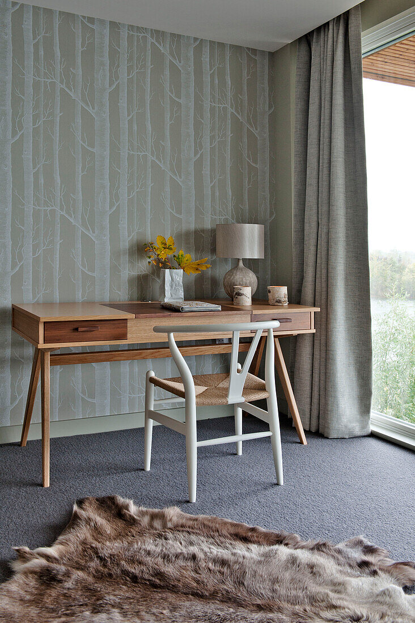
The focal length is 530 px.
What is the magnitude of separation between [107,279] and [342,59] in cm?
180

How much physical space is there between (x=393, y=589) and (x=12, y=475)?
1704mm

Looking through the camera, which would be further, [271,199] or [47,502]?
[271,199]

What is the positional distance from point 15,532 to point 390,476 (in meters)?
1.64

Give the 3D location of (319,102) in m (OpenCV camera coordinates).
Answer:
(0.65, -1.22, 3.08)

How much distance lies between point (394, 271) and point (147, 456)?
164 cm

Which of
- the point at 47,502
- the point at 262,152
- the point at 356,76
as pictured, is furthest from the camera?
the point at 262,152

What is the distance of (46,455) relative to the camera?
235cm

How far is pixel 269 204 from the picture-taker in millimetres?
3539

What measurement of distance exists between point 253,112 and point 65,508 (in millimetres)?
2647

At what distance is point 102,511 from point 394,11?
2757 millimetres

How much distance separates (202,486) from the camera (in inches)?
91.3

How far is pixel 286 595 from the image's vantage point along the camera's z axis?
153cm

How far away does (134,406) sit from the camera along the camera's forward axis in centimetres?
320

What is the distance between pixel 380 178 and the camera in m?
2.99

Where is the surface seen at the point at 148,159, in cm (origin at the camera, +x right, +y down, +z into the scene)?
(-35, -91, 315)

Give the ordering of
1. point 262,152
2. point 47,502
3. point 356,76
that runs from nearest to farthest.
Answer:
point 47,502 → point 356,76 → point 262,152

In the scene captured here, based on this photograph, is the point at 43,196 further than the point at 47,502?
Yes

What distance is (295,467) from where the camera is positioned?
2566mm

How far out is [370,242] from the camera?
3051 millimetres

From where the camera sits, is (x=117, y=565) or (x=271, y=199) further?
(x=271, y=199)

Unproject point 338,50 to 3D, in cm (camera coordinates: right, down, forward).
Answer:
(73, -145, 293)

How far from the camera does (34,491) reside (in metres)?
2.28
